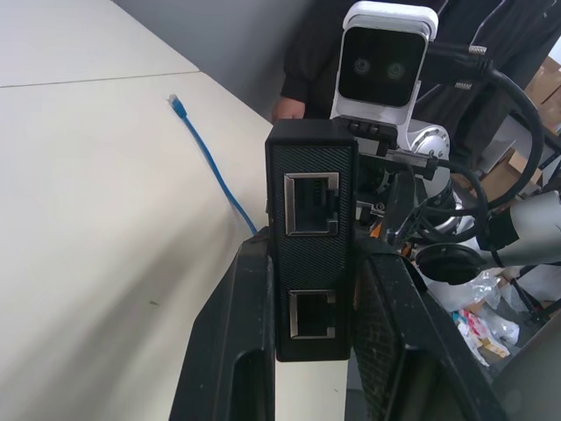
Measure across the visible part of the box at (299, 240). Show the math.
Real span ≈ 2.0 cm
Edge pixels: (269, 240), (351, 240)
Apparent span = 351 − 269 = 82 px
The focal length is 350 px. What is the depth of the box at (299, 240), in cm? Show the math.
Distance from the camera = focal length × real span ÷ apparent span = 350 × 2.0 ÷ 82 = 8.5 cm
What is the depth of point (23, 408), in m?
0.15
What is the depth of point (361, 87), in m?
0.18
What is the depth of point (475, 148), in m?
0.88
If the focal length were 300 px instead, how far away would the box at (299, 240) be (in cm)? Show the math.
Distance from the camera = focal length × real span ÷ apparent span = 300 × 2.0 ÷ 82 = 7.3 cm
